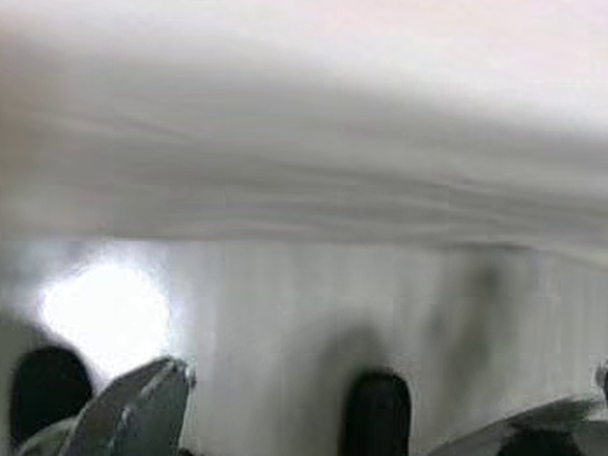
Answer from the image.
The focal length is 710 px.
How distant is point (89, 248) from point (580, 297)?
Options: 282 millimeters | 524 millimeters | 82 millimeters | 152 millimeters

524 millimeters

What's the depth to point (308, 296)?
Options: 1142 millimeters | 665 millimeters | 1962 millimeters | 387 millimeters

665 millimeters

In this image, is point (89, 248) over 1000 millimeters away from the camera?
Options: Yes | No

No

how far away is point (44, 241) from the camera in this shot
Options: 156 millimeters | 594 millimeters | 304 millimeters

594 millimeters

distance camera point (350, 304)
Options: 679 millimeters | 466 millimeters

679 millimeters

I want to know how far point (580, 297) is from the camera.
Options: 1712 millimeters | 3759 millimeters | 780 millimeters | 355 millimeters

780 millimeters

